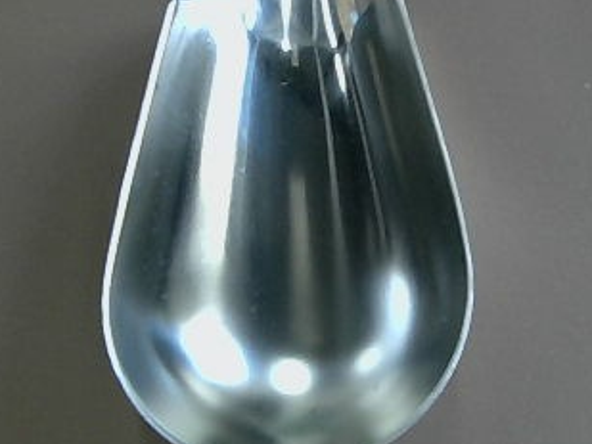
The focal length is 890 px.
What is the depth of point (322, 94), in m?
0.27
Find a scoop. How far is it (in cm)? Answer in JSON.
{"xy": [288, 280], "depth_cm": 25.3}
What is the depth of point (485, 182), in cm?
27.1
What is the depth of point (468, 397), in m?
0.27
